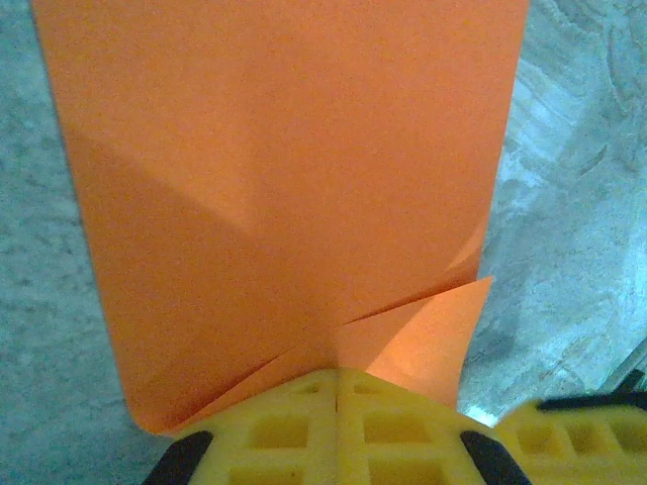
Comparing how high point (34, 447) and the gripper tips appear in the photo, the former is lower.
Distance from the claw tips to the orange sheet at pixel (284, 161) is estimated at 5.6 cm.
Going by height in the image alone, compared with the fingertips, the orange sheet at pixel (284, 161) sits higher.
